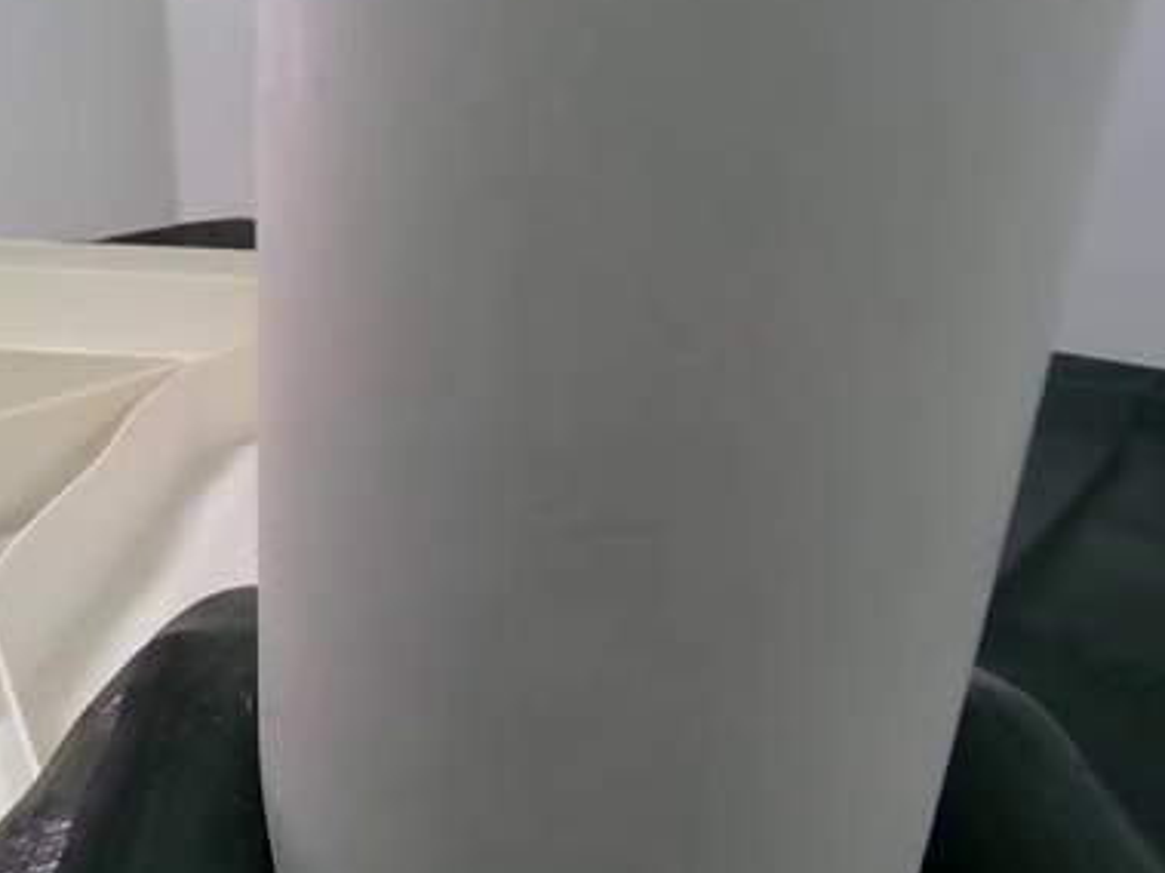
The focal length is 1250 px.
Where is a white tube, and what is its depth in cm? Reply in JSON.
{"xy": [647, 391], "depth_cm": 5.1}
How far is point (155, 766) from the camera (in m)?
0.06
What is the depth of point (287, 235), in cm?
5.7
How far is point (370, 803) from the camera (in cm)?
5.7
